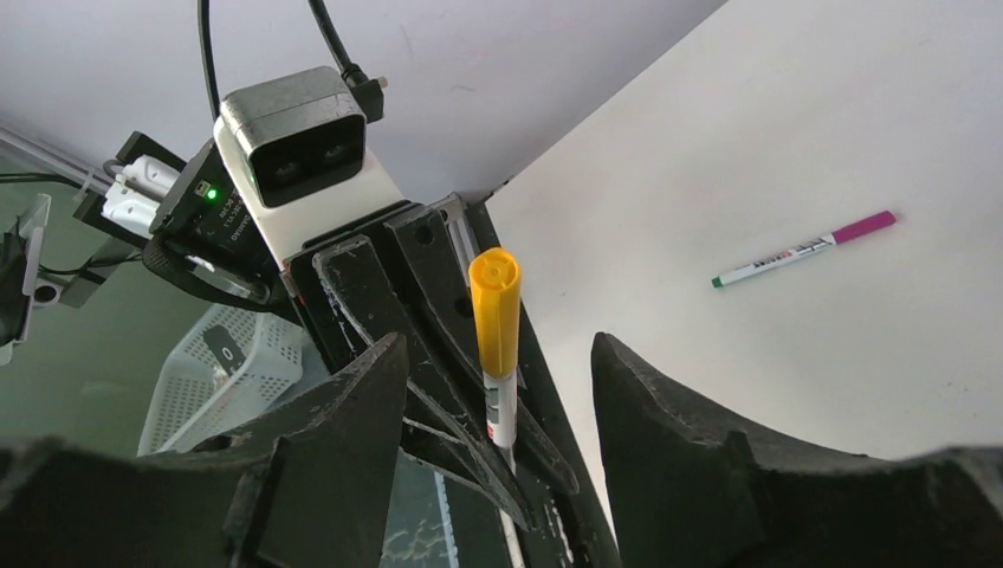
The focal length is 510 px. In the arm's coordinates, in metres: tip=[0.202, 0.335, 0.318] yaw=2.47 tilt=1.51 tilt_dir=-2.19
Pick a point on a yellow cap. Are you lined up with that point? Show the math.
Yellow cap: pixel (496, 277)
Where the gripper would land, going straight down: (500, 342)
Gap right in the image: about 0.019 m
Gap up in the image: about 0.000 m
Image right, in the arm's axes = (cos(yaw), sin(yaw)) = (cos(2.47), sin(2.47)) = (-0.783, 0.622)
Image up, in the arm's axes = (-sin(yaw), cos(yaw)) = (-0.622, -0.783)
Move = gap right * image right + gap up * image up = 0.019 * (-0.783, 0.622) + 0.000 * (-0.622, -0.783) = (-0.015, 0.012) m
Goal = tip + move = (0.202, 0.335) + (-0.015, 0.012) = (0.187, 0.347) m
Length of the move = sqrt((-0.015)^2 + 0.012^2) = 0.019 m
Lined up (within 0.02 m)? 0.019 < 0.02, so yes
